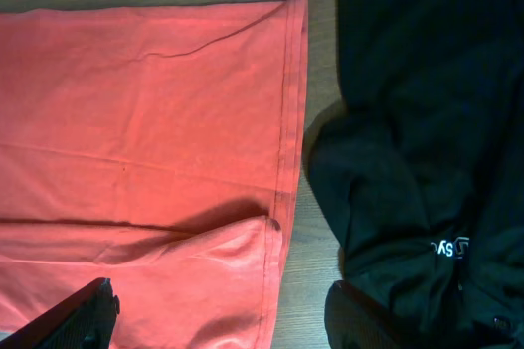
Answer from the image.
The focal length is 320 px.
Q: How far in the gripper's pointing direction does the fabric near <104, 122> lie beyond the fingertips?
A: 250 mm
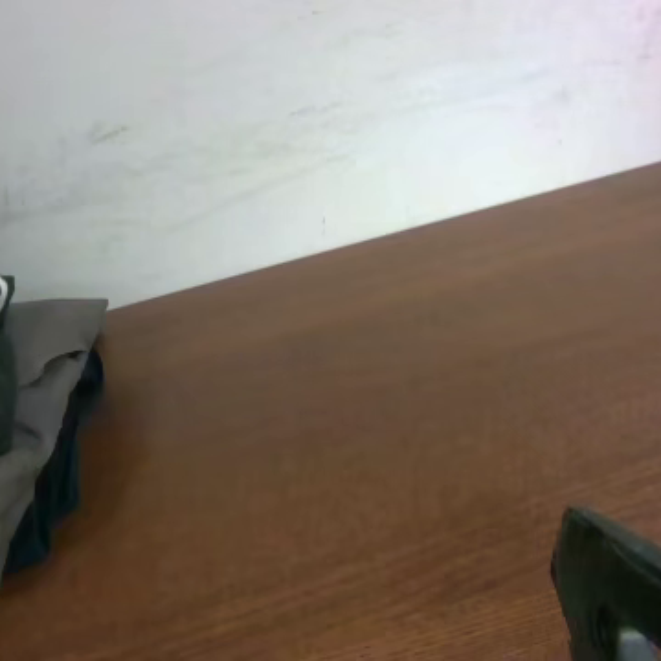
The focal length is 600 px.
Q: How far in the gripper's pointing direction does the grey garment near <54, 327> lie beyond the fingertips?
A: 313 mm
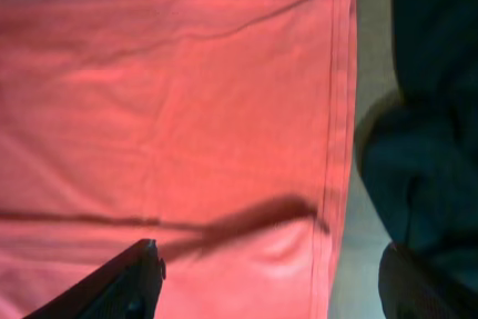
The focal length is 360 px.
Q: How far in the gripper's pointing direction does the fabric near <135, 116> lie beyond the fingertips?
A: 230 mm
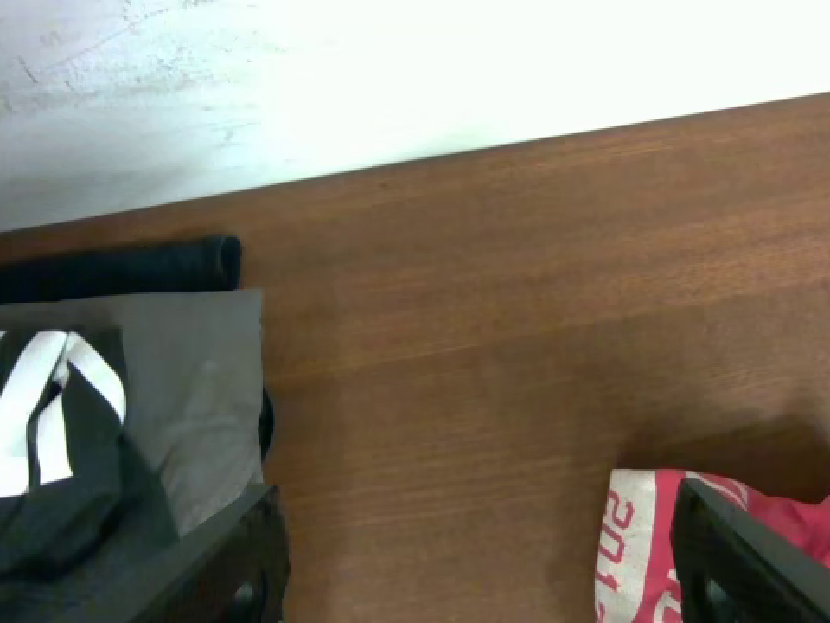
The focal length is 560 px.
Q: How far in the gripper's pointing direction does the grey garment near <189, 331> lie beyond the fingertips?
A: 208 mm
